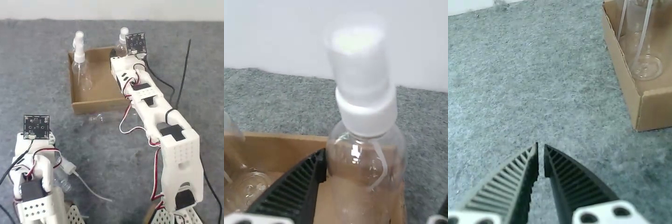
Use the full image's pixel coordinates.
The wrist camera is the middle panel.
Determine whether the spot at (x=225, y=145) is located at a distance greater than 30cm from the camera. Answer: No.
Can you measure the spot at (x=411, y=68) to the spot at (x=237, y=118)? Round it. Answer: 23cm.
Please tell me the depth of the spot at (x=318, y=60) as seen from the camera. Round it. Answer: 30cm.
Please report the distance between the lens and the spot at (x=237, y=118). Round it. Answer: 27cm.
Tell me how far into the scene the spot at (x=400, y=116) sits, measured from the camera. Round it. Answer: 24cm.
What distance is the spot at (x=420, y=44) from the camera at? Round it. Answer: 24cm.
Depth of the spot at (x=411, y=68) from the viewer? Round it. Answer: 26cm.
